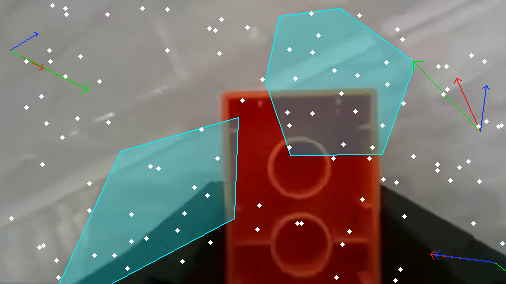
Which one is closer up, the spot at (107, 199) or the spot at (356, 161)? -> The spot at (356, 161).
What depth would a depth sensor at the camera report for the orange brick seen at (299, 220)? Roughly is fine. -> Around 0.09 m.
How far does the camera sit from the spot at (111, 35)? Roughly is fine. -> Around 0.12 m.
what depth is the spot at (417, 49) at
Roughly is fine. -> Around 0.11 m.
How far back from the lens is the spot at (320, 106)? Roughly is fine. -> Around 0.09 m.
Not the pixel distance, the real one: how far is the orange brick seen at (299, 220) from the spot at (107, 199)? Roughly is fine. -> Around 0.06 m.
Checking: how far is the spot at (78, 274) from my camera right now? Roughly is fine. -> Around 0.12 m.
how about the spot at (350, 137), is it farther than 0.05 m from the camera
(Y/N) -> Y.
